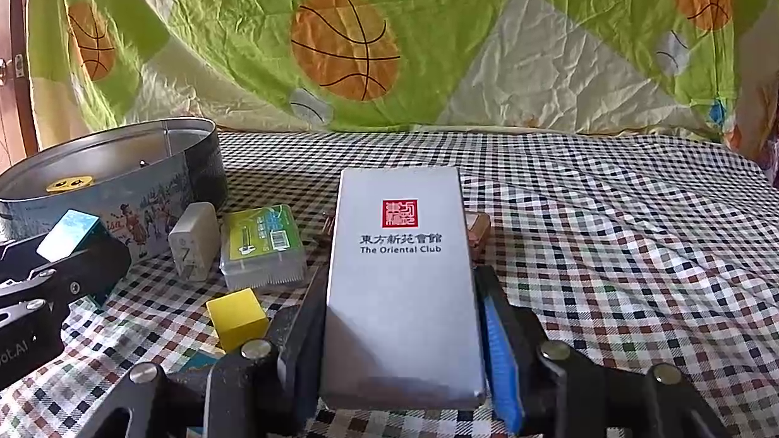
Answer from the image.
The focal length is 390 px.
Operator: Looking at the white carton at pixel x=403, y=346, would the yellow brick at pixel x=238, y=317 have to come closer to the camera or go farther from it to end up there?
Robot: closer
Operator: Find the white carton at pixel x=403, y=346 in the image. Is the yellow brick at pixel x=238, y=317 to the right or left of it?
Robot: left
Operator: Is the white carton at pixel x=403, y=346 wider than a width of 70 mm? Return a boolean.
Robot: false
